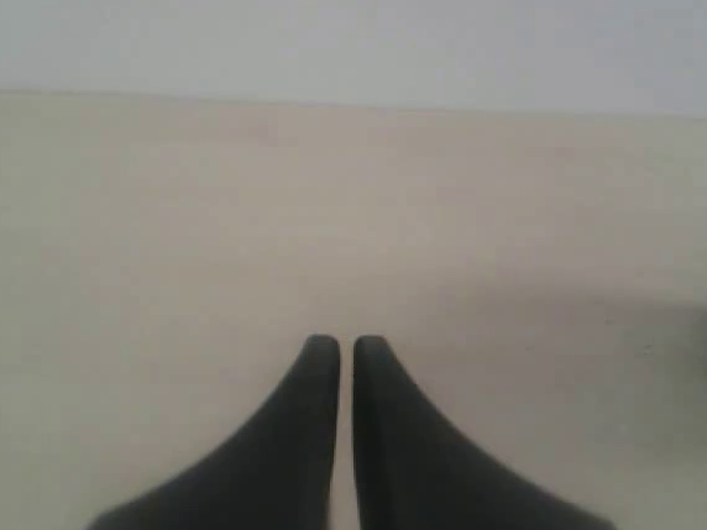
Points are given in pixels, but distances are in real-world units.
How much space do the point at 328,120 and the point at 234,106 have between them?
0.104m

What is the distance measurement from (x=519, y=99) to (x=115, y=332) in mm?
474

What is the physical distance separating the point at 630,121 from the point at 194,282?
49.4 cm

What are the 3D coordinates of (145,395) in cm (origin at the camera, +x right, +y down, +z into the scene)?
(-11.2, 7.0, 33.3)

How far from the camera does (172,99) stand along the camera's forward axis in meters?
0.650

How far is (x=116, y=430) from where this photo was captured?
0.315 m

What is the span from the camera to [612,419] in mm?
324

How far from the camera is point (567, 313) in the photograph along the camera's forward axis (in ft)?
1.300

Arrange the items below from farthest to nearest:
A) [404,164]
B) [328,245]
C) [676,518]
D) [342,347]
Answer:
[404,164], [328,245], [676,518], [342,347]

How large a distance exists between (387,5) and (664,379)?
0.419 meters

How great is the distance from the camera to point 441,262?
436 mm

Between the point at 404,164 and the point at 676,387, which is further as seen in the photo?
the point at 404,164

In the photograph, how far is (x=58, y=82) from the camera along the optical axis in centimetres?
63.8

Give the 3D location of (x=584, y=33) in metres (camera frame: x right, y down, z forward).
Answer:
(0.228, -0.229, 0.598)

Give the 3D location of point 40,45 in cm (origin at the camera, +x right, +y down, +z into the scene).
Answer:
(-31.6, -22.2, 61.1)

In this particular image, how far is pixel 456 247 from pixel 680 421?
0.184 meters

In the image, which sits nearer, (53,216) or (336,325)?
(336,325)

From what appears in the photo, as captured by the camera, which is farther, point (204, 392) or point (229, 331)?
point (229, 331)

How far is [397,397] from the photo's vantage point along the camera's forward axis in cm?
8.9

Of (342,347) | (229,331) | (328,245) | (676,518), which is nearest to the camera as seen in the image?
(342,347)

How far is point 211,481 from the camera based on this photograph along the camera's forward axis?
6.6 cm

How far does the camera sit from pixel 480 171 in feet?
1.794

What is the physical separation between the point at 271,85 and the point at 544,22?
28.2 cm
